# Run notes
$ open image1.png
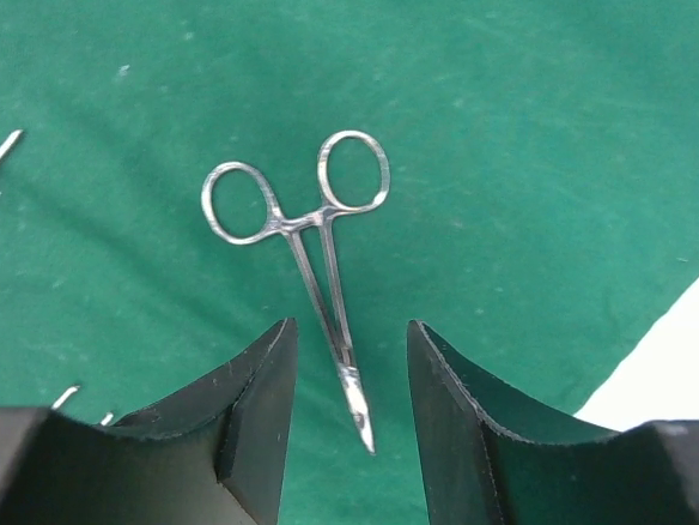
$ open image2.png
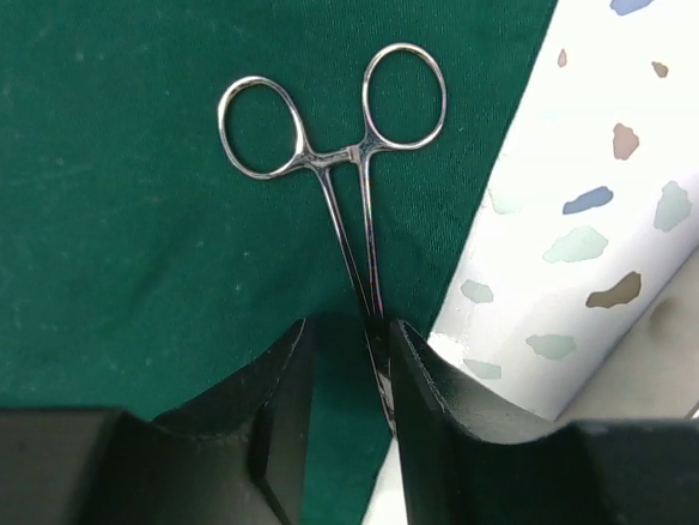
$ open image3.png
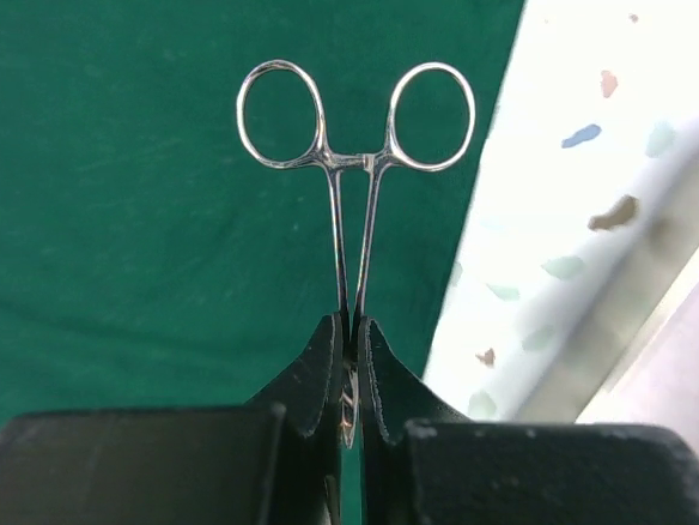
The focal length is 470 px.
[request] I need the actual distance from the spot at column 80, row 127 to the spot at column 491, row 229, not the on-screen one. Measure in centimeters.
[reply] 16.1 cm
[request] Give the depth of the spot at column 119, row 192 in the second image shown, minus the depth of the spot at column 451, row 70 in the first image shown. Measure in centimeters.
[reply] -2.1 cm
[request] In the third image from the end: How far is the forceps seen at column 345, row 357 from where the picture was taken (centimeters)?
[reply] 17.8 cm
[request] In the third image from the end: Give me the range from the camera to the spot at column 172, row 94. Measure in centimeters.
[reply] 15.4 cm
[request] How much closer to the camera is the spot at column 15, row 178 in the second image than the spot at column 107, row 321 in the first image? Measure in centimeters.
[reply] 3.5 cm
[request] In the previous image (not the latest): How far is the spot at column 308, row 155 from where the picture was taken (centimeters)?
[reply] 13.5 cm
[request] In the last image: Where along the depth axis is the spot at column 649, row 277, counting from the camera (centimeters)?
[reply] 18.4 cm
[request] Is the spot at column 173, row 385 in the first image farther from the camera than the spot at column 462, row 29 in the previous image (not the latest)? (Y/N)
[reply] Y
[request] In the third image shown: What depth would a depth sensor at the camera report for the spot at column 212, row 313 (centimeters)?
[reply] 19.5 cm
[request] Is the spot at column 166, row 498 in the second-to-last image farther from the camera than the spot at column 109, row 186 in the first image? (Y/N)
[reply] N
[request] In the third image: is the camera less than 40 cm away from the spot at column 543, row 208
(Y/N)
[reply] Y
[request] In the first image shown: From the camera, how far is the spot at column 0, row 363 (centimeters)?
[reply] 17.0 cm
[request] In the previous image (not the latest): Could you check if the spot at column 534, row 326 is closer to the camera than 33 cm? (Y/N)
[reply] Y
